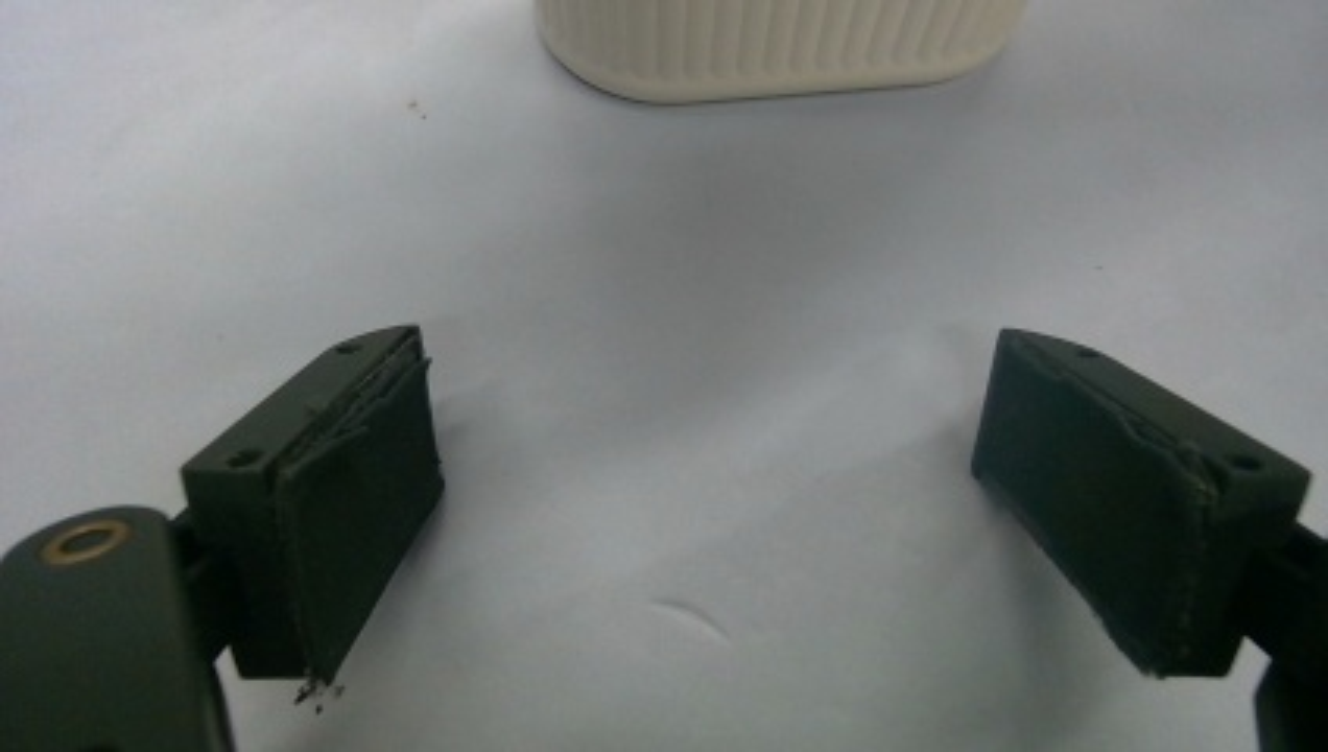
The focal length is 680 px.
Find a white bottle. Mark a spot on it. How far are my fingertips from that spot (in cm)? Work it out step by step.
Where the fingertips would meet: pixel (724, 388), depth ≈ 11.2 cm
White bottle: pixel (662, 51), depth ≈ 12.0 cm
Forward = object depth − fingertip depth = 12.0 − 11.2 = 0.8 cm
Right of the fingertips ≈ -1.0 cm
Down from the fingertips ≈ -6.0 cm
Total distance = √(forward² + right² + down²) = √(0.8² + (-1.0)² + (-6.0)²) = 6.1 cm
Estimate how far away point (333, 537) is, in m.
0.069
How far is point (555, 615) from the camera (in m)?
0.093
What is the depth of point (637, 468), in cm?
10.2
